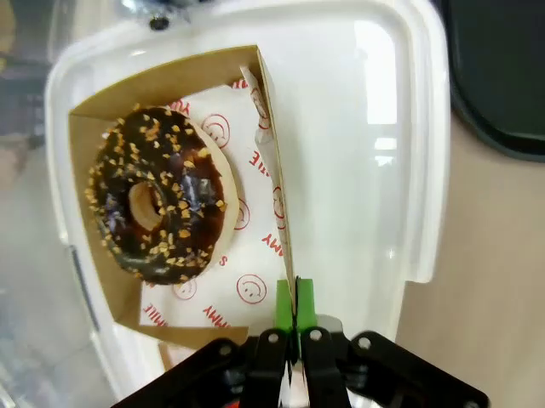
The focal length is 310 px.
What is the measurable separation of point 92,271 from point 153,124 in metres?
0.210

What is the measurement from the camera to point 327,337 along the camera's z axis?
0.097m

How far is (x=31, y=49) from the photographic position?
0.677 ft

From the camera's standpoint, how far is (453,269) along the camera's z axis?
17.9 cm

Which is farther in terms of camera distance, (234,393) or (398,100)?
(398,100)

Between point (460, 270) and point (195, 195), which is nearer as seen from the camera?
point (195, 195)

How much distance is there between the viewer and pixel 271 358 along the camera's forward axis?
3.48 inches

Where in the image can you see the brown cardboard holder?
(271, 127)

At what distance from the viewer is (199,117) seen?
140 millimetres

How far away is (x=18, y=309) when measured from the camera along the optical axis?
0.197 metres

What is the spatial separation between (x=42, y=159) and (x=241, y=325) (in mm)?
240

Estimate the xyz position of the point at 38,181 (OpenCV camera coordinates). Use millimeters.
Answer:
(-216, -25, 227)

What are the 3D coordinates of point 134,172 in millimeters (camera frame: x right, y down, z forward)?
(-63, -16, 131)

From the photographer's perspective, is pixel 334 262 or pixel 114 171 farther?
pixel 334 262

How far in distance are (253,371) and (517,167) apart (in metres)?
0.191

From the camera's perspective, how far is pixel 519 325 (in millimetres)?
172

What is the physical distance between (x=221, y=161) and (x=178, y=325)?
9.9 cm

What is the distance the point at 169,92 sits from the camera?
13.9 centimetres
